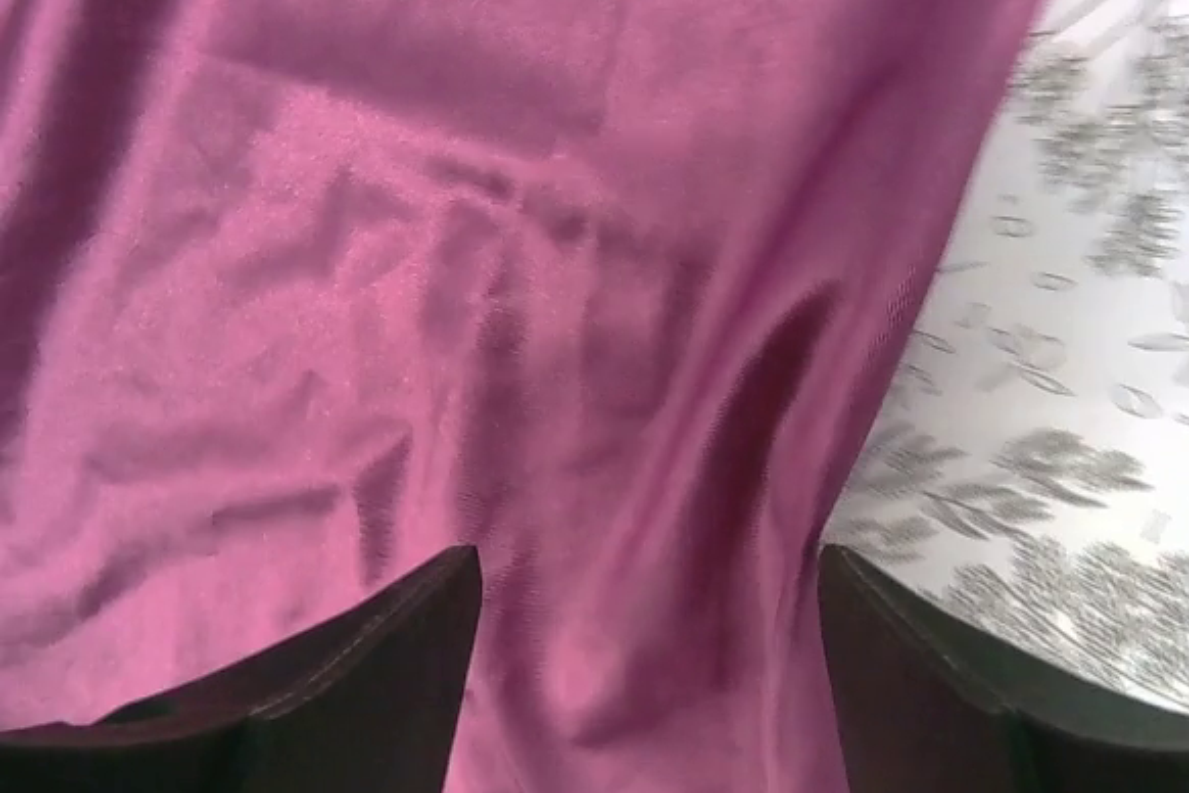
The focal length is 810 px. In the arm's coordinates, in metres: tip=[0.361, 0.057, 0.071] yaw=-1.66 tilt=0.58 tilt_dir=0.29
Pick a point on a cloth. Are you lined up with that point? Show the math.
Cloth: pixel (534, 262)
Spot straight below the gripper: (709, 453)
Gap right in the image ≈ -0.046 m
Gap up in the image ≈ 0.048 m
Image right, in the arm's axes = (cos(yaw), sin(yaw)) = (cos(-1.66), sin(-1.66)) = (-0.089, -0.996)
Image up, in the arm's axes = (-sin(yaw), cos(yaw)) = (0.996, -0.089)
Move = gap right · image right + gap up · image up = -0.046 · (-0.089, -0.996) + 0.048 · (0.996, -0.089) = (0.052, 0.042) m
New position = tip + move = (0.361, 0.057) + (0.052, 0.042) = (0.413, 0.099) m
Distance to move = √(0.052² + 0.042²) = 0.067 m
Lined up (within 0.02 m)? 0.067 ≥ 0.02, so no
